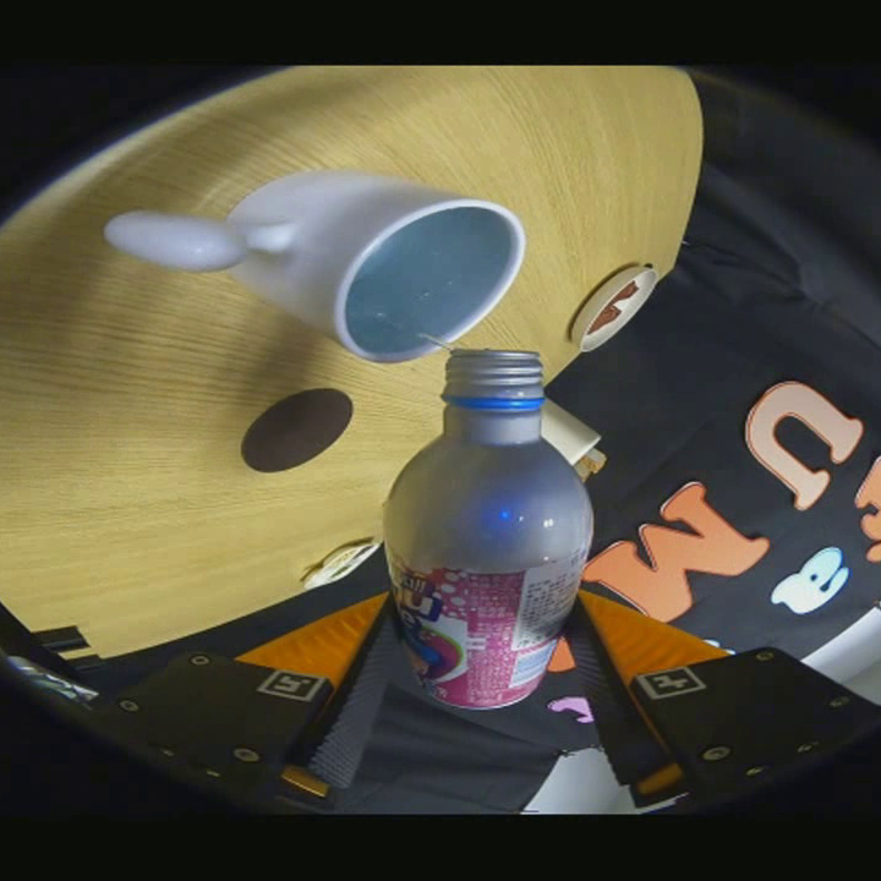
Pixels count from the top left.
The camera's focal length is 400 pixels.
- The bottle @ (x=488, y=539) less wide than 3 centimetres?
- no
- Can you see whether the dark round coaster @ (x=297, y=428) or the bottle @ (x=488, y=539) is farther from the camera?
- the dark round coaster
